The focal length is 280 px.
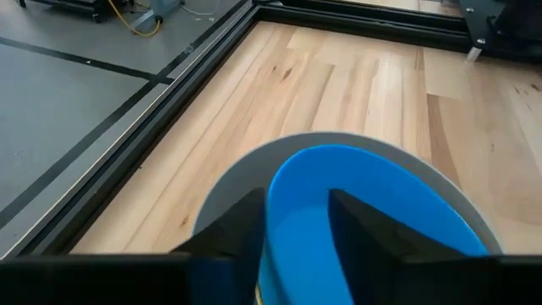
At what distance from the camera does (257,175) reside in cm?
17.5

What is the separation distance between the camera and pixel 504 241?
200 mm

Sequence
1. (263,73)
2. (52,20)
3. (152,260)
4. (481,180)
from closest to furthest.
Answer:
(152,260)
(481,180)
(263,73)
(52,20)

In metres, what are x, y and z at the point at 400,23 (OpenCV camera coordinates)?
(0.189, -0.195, 0.403)

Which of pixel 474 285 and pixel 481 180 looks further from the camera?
pixel 481 180

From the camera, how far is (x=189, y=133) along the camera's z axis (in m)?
0.268

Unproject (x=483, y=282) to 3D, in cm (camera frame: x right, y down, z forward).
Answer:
(2.9, 1.8, 3.7)

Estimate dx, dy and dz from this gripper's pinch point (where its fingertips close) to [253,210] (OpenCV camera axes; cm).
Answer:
(-1.6, -0.2, -2.6)

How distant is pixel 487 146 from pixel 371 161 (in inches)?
7.67

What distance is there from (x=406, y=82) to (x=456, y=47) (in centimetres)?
12.1

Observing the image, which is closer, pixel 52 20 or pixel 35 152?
pixel 35 152

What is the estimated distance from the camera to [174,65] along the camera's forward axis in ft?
6.175

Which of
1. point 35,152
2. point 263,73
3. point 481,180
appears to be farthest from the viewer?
point 35,152

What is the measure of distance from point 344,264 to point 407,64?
343 millimetres

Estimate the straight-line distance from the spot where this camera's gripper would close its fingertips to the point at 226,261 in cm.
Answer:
5.8

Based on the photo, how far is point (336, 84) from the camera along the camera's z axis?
32.4cm

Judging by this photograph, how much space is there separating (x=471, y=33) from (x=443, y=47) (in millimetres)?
34

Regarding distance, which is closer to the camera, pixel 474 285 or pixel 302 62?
pixel 474 285

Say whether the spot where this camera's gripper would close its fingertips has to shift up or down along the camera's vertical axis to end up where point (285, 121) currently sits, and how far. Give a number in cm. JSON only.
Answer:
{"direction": "up", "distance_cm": 5.3}

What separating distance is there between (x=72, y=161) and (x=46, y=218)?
1.411 m

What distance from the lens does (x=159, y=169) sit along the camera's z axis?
23.9 centimetres

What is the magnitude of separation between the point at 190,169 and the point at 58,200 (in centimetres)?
9.7

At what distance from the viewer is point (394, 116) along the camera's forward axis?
289mm

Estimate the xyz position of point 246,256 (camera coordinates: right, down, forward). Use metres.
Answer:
(-0.007, 0.026, 0.070)

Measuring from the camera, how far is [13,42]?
2046 millimetres

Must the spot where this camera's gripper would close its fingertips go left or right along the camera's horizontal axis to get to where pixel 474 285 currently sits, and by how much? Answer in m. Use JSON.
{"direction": "right", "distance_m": 0.019}

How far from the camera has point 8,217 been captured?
1144mm
